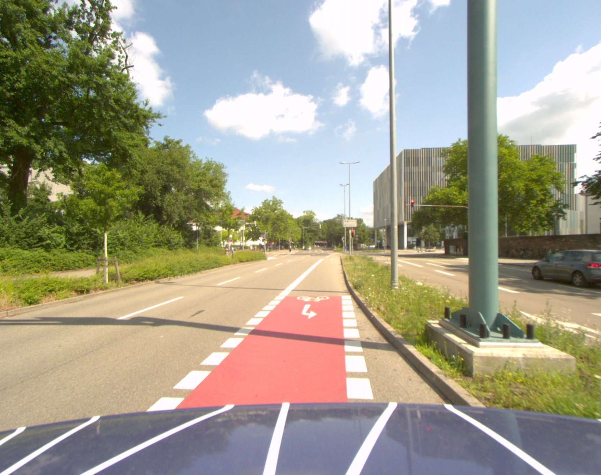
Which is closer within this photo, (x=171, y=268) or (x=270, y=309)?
(x=270, y=309)

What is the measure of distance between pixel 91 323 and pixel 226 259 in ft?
53.1

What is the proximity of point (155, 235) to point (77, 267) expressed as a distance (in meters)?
9.68

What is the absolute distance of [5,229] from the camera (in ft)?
46.8

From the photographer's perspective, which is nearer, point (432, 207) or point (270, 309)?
point (270, 309)

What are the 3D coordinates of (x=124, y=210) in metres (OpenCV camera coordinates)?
(-6.90, -1.02, 11.98)

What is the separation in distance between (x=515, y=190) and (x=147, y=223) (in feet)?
126

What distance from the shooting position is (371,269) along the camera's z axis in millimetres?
14507

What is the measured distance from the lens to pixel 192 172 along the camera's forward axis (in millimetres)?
30241

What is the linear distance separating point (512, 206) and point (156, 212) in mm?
39390

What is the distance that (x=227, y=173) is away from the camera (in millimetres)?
48768

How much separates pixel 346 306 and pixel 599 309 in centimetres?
683

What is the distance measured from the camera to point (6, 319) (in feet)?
23.6

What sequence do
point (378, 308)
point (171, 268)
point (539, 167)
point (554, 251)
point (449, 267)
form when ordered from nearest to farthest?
point (378, 308) → point (171, 268) → point (449, 267) → point (554, 251) → point (539, 167)

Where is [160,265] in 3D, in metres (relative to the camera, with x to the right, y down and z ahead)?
(-6.58, 1.31, 14.45)

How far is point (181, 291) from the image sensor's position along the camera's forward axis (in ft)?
38.3

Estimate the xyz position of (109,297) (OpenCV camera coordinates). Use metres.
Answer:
(-6.63, 2.07, 10.52)

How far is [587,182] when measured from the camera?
22617mm

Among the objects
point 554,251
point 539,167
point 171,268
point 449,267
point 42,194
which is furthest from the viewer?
point 42,194

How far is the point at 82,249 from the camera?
17.6 m

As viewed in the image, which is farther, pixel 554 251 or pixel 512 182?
pixel 512 182

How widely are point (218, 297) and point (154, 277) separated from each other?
16.7ft

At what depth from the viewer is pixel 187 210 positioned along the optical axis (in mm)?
31634
